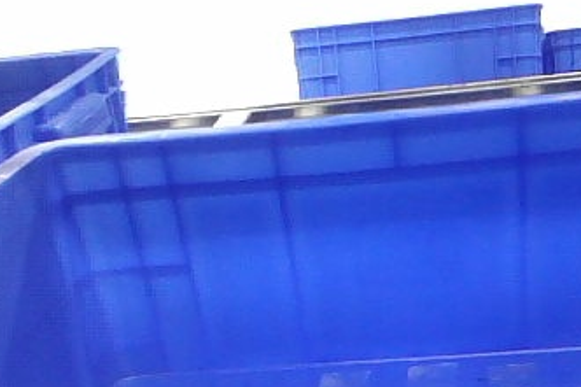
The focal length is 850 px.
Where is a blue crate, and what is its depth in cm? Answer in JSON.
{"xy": [482, 42], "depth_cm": 137.6}
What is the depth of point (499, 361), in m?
0.522
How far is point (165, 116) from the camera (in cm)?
116.3
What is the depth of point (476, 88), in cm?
108.7
